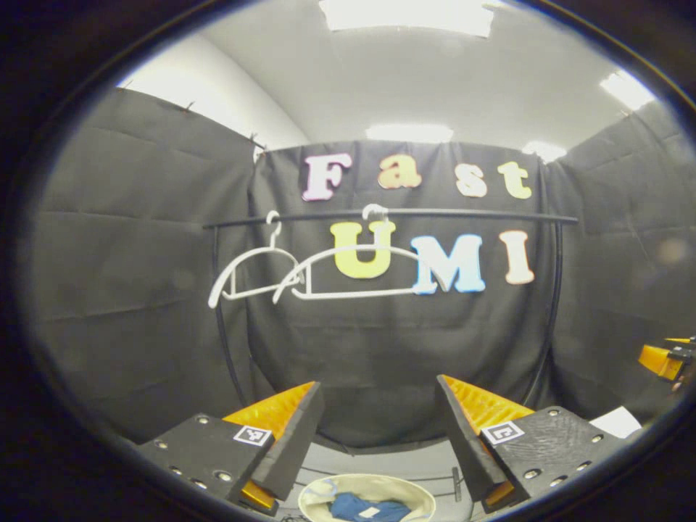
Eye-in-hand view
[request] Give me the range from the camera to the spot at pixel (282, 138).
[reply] About 2159 mm
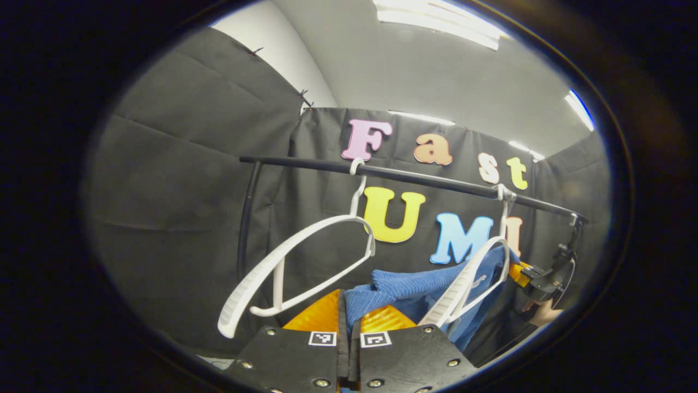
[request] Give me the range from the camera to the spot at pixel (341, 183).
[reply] About 919 mm
